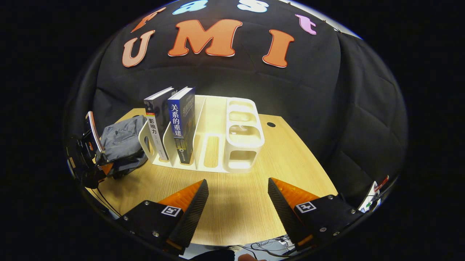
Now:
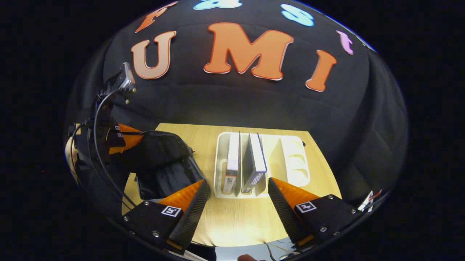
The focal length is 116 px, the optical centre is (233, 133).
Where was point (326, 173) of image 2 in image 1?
[306, 154]
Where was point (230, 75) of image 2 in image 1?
[189, 57]
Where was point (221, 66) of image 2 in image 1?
[180, 50]
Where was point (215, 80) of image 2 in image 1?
[179, 62]
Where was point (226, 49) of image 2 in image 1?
[185, 37]
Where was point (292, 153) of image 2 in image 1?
[238, 111]
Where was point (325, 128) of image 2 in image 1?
[301, 113]
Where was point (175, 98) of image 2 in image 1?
[146, 81]
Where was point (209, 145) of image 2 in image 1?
hidden
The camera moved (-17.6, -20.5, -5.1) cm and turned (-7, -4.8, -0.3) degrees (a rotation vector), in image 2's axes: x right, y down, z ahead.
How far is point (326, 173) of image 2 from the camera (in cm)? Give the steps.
Match in image 1: (306, 154)
Lens distortion: too large to triangulate
Estimated depth ≈ 47.1 cm
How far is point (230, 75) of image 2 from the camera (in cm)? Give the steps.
Match in image 1: (189, 57)
Lens distortion: too large to triangulate
Estimated depth ≈ 44.2 cm
